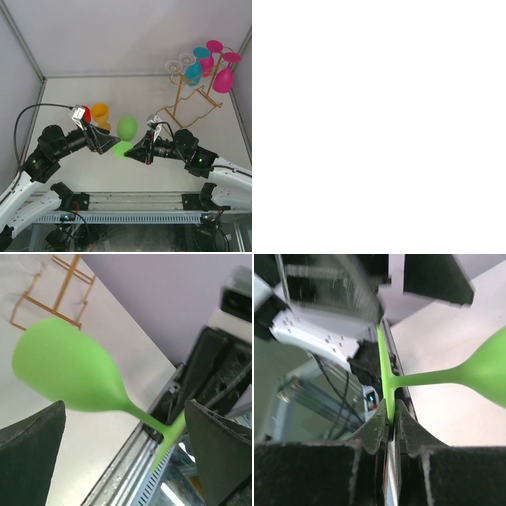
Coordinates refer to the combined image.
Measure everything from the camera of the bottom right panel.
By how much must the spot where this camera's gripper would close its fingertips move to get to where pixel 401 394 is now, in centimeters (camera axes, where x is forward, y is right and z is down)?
(35.3, 4.5, 1.9)

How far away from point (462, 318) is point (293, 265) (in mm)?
503

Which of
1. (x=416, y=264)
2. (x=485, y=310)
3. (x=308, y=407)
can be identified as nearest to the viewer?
(x=416, y=264)

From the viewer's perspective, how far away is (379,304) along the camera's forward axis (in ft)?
0.357

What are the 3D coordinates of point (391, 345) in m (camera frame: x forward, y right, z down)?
(0.639, 0.036, -0.105)

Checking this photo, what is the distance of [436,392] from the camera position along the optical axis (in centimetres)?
46.3

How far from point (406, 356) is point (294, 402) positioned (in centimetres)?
48.7

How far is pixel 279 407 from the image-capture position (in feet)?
2.421

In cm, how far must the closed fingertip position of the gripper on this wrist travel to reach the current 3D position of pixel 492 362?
7.1

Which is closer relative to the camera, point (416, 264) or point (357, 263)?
point (357, 263)

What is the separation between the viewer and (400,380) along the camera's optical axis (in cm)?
13.8

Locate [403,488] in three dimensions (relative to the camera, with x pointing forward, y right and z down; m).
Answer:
(0.060, 0.007, 0.032)

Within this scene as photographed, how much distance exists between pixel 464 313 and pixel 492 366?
495 millimetres

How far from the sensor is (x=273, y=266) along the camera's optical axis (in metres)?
0.264

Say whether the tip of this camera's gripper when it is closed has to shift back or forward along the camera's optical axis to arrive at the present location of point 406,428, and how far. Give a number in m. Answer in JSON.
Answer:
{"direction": "back", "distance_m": 0.058}

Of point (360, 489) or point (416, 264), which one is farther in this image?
point (416, 264)

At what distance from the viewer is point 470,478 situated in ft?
0.098

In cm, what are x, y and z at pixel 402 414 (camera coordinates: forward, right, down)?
(10.9, 1.2, 1.9)

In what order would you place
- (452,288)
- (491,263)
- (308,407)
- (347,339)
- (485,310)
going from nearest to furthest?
(452,288)
(347,339)
(485,310)
(491,263)
(308,407)

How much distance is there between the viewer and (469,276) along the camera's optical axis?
64.5 cm

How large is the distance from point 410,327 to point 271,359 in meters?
1.115

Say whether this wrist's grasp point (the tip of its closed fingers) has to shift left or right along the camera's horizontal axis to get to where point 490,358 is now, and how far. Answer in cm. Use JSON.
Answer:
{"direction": "right", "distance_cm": 5.8}

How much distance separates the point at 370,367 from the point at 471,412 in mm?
225

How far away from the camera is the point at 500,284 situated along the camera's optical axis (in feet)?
1.760

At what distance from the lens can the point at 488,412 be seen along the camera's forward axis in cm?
37.5

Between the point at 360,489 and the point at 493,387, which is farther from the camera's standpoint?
the point at 493,387

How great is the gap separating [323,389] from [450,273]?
847 millimetres
